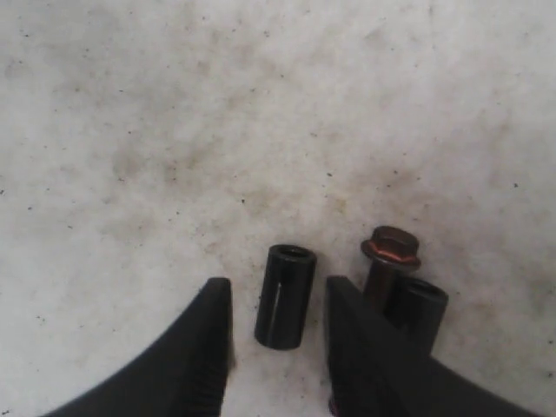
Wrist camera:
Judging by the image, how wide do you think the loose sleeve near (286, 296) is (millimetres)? ~17mm.
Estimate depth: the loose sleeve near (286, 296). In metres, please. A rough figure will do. ~0.15m.
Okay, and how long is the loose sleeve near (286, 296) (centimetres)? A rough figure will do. ~4cm.
